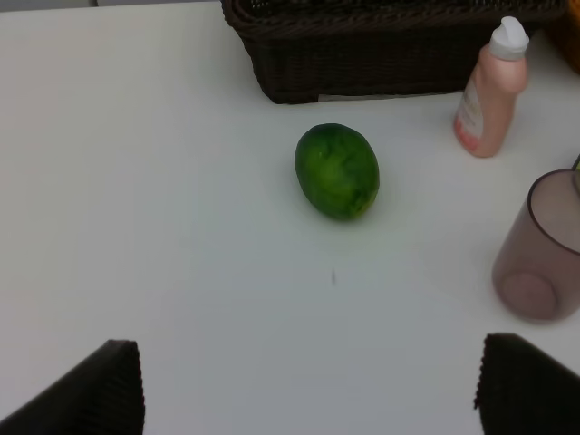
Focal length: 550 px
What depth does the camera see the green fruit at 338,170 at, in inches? Roughly 16.6 in from the viewpoint.
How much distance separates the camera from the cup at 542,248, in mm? 335 mm from the camera.
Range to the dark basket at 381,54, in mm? Somewhere near 486 mm.
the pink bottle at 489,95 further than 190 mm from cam yes
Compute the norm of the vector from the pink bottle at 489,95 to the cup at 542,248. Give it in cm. Roughly 15.9 cm.
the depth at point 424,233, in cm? Point 424,233 sits about 44.6 cm away.
